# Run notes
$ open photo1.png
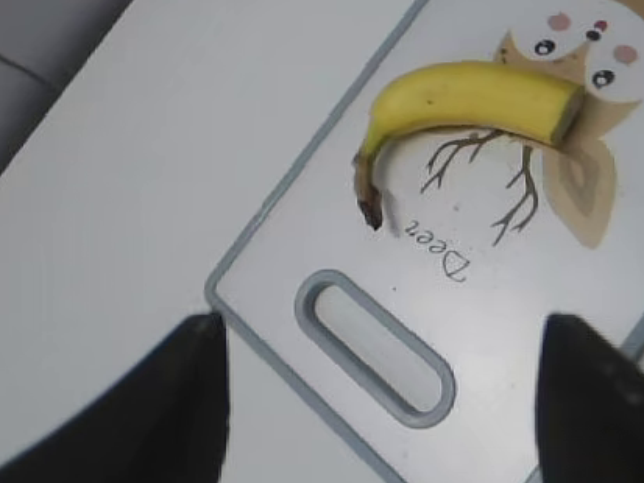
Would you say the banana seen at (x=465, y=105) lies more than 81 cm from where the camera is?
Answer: no
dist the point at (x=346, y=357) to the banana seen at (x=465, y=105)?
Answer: 15.5 cm
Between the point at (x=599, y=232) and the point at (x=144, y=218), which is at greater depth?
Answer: the point at (x=144, y=218)
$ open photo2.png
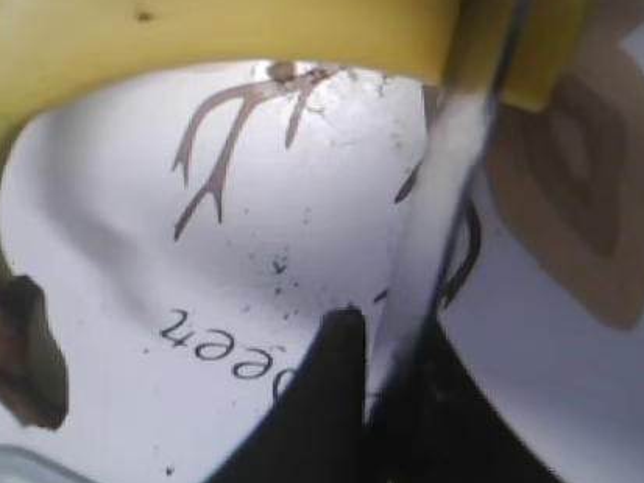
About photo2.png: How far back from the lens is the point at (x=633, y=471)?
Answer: 17.2 cm
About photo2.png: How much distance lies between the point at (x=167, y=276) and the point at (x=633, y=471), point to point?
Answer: 11.1 cm
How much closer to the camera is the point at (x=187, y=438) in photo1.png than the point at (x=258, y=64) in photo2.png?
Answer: 5.1 cm
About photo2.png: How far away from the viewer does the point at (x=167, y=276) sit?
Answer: 17.2 cm
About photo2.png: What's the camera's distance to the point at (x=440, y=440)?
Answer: 8.4 cm
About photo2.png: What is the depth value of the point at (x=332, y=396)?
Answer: 9.3 cm
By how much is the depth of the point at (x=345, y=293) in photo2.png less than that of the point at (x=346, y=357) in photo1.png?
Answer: 27.0 cm
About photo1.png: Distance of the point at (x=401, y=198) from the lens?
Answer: 44.2 cm
